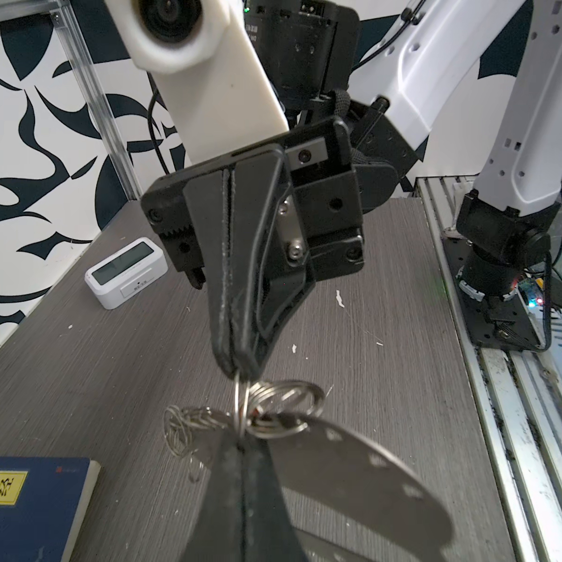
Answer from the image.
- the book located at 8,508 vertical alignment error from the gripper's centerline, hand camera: 11.2 inches down
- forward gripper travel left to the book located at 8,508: 5.4 inches
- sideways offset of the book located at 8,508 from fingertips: 9.9 inches to the left
